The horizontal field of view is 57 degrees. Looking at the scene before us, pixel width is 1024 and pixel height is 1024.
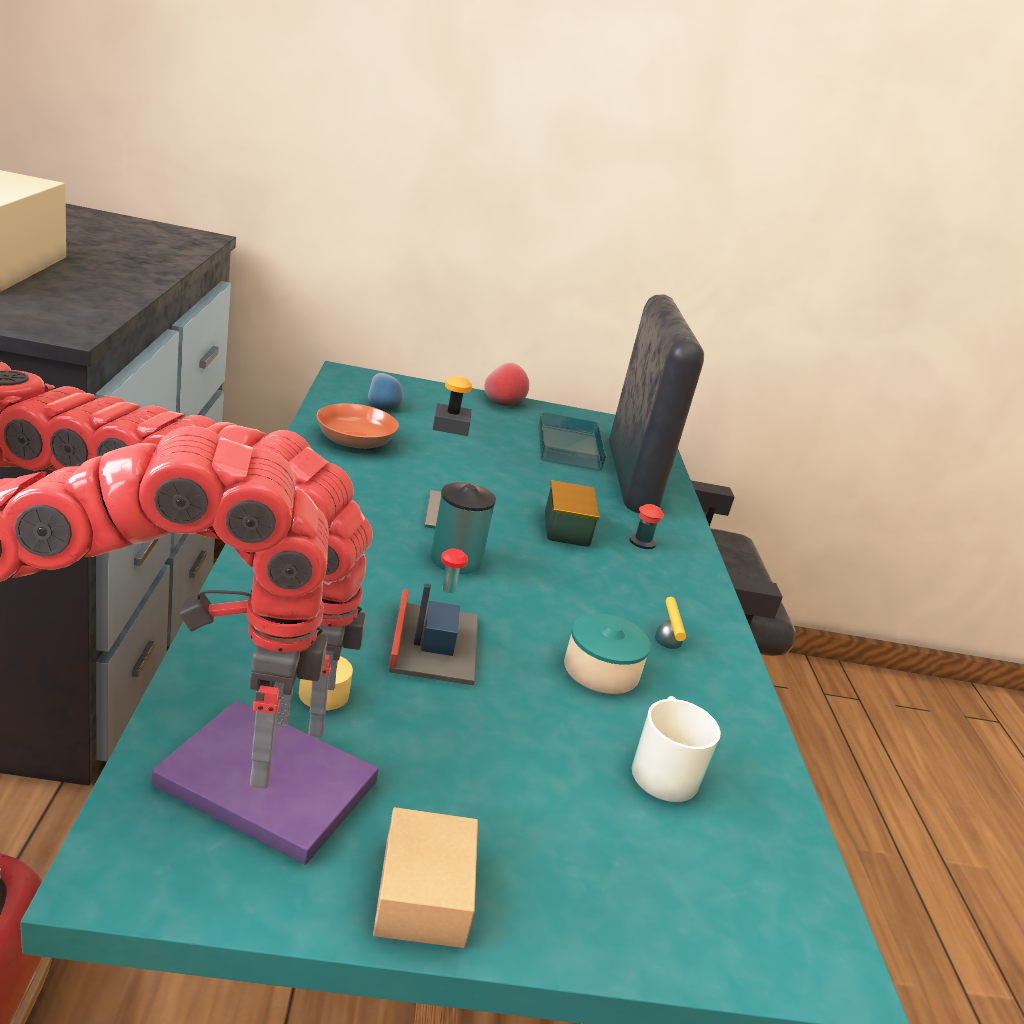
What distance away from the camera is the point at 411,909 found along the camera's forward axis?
0.991m

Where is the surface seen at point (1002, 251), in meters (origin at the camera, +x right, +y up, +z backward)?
(1.358, 0.721, -2.623)

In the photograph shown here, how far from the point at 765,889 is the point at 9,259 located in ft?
5.669

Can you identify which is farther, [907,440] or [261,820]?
[907,440]

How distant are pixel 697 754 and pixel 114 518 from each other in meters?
0.800

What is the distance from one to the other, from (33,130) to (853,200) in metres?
2.177

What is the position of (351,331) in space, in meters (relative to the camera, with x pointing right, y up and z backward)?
(-0.460, 0.518, -2.719)

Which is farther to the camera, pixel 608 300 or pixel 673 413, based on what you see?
pixel 608 300

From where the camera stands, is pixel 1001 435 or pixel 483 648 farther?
pixel 1001 435

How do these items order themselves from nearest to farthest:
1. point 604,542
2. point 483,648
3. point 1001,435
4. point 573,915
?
point 573,915 → point 483,648 → point 604,542 → point 1001,435

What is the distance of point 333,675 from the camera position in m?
1.231

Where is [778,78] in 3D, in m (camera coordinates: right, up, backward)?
(0.681, 1.107, -2.421)

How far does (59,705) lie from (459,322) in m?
1.431

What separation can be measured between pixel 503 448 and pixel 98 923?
145.6cm

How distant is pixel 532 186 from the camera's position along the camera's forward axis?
2539 mm

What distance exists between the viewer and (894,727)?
2.936 m

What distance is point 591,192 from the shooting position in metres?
2.547

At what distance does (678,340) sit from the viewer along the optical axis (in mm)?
1933

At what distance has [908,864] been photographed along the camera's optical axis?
2.412m

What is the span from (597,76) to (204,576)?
1764 mm

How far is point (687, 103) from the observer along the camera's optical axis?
2447 millimetres

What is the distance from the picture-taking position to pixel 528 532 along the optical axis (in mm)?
1892

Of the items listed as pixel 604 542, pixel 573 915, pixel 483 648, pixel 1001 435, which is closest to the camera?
pixel 573 915
